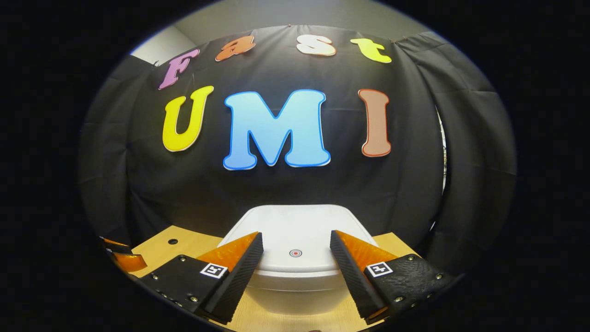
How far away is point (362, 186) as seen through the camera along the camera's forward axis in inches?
19.56

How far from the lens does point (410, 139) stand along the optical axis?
0.46 meters

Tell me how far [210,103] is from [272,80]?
251 millimetres

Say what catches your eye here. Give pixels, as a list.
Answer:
- lid [295,226]

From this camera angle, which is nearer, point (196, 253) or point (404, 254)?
point (404, 254)

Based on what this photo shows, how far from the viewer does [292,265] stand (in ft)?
0.39

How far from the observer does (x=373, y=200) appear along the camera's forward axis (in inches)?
19.90

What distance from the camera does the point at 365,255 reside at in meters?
0.09

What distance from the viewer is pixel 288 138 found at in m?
0.44

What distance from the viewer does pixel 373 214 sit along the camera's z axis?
513mm

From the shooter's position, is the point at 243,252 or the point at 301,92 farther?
the point at 301,92

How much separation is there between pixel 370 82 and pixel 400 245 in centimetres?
75.2

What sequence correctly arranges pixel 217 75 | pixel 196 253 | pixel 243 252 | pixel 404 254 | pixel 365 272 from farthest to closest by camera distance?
pixel 217 75 → pixel 196 253 → pixel 404 254 → pixel 243 252 → pixel 365 272

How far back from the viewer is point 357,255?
8.9 centimetres

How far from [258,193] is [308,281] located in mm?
399

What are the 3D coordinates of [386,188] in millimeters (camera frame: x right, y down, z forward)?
(355, 82, 500)

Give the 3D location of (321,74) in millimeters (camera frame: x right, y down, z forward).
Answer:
(98, -411, 436)

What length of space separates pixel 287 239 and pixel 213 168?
41.6 cm
